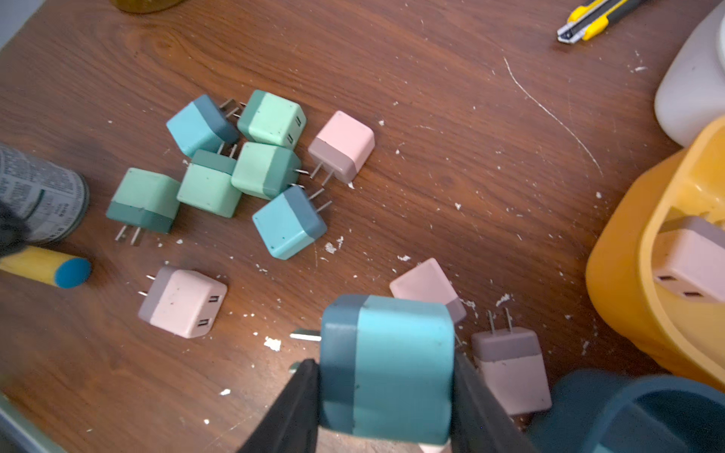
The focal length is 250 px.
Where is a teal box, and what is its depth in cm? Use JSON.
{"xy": [288, 222], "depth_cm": 21.8}
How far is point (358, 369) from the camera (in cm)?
9.6
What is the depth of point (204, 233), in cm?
24.9
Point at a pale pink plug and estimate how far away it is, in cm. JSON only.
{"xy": [184, 298], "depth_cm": 20.6}
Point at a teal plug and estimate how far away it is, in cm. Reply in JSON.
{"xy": [200, 128], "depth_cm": 24.9}
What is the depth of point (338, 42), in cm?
30.8
